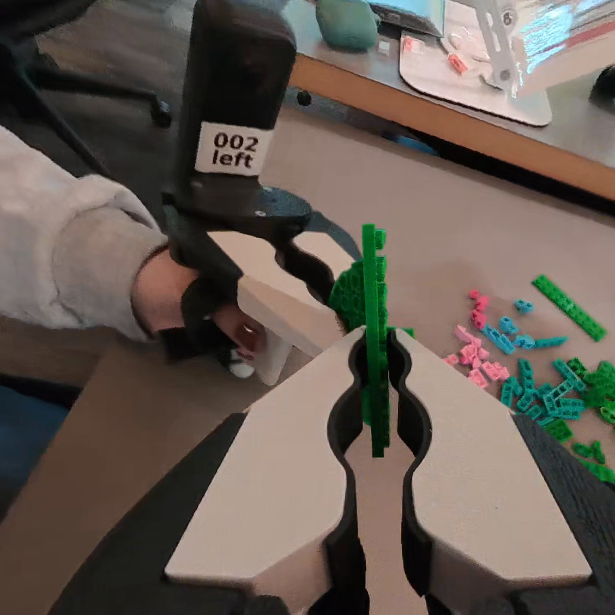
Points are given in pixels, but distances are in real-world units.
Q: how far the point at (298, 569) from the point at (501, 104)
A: That's roughly 50.9 cm.
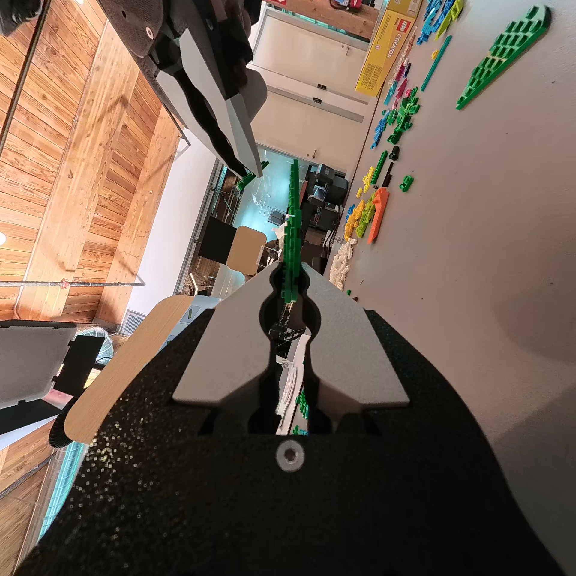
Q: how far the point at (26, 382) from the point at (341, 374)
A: That's roughly 89.2 cm.
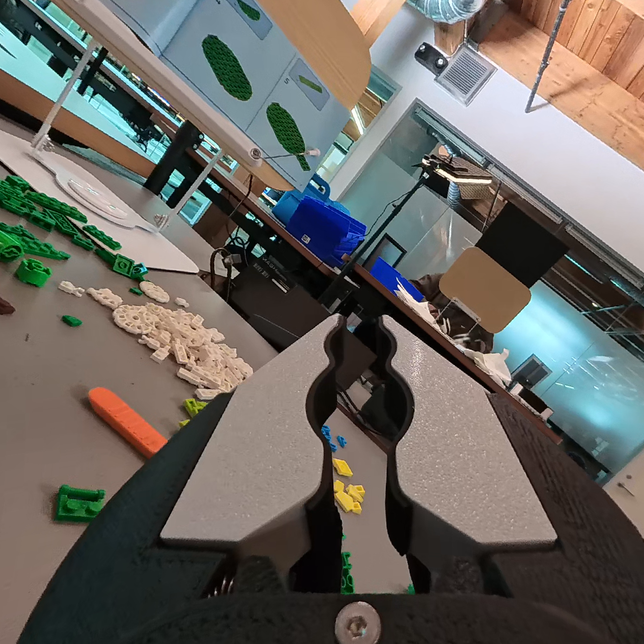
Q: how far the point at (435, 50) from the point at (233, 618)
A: That's roughly 461.3 cm.
